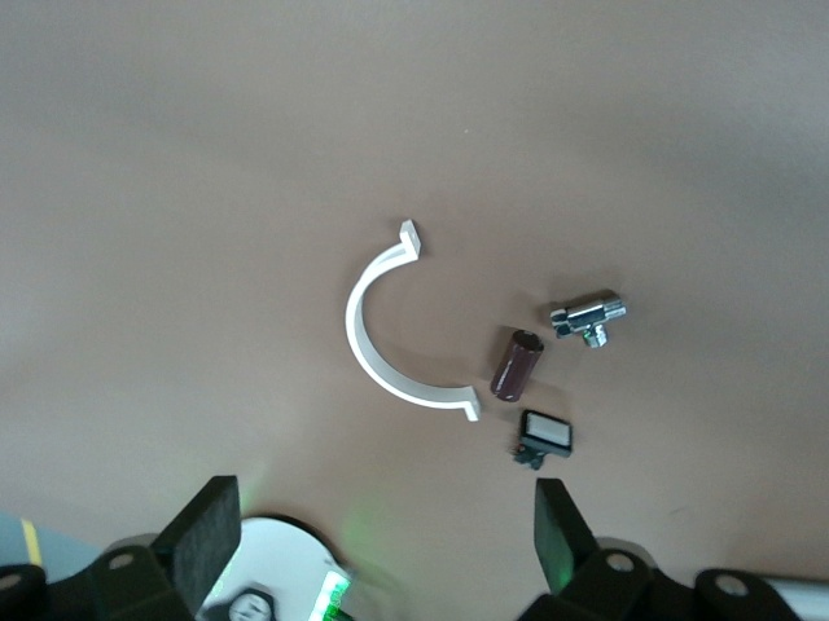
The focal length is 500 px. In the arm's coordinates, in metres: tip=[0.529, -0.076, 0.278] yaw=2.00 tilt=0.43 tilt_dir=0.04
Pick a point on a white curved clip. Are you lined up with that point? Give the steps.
White curved clip: at (428, 395)
Where the gripper would land: (464, 230)
Gap right in the picture ~ -0.029 m
Gap up in the picture ~ -0.163 m
Picture right, in the arm's axes = (cos(yaw), sin(yaw)) = (cos(2.00), sin(2.00)) = (-0.416, 0.909)
Picture up, in the arm's axes = (-sin(yaw), cos(yaw)) = (-0.909, -0.416)
Move = gap right * picture right + gap up * picture up = -0.029 * (-0.416, 0.909) + (-0.163) * (-0.909, -0.416) = (0.160, 0.041) m
Goal = tip + move = (0.529, -0.076) + (0.160, 0.041) = (0.689, -0.035) m
Length of the move = sqrt(0.160**2 + 0.041**2) = 0.165 m
Lined up (within 0.02 m)? 0.165 >= 0.02, so no
